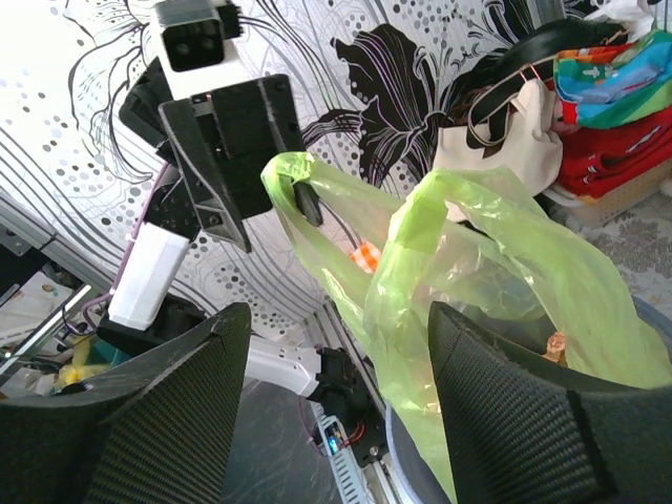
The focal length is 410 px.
<question>depth from camera for the surface at (x=380, y=112)
A rough figure will do.</question>
<answer>About 0.84 m.</answer>
<question>depth from camera for the surface at (x=448, y=355)
A rough figure will do.</question>
<answer>About 0.12 m.</answer>
<question>depth from camera for the surface at (x=320, y=99)
A rough figure will do.</question>
<answer>About 0.79 m.</answer>
<question>depth from camera for the surface at (x=651, y=164)
A rough figure will do.</question>
<answer>About 0.60 m.</answer>
<question>depth from camera for the surface at (x=56, y=42)
A rough figure will do.</question>
<answer>About 0.62 m.</answer>
<question>depth from camera for the surface at (x=372, y=152)
A rough figure will do.</question>
<answer>About 0.88 m.</answer>
<question>Could you work out the distance between the surface at (x=448, y=355) and the surface at (x=644, y=103)? A rough figure will do.</question>
<answer>About 0.74 m.</answer>
<question>How far away from the viewer does the surface at (x=644, y=103) sit? A rough figure will do.</question>
<answer>About 0.64 m.</answer>
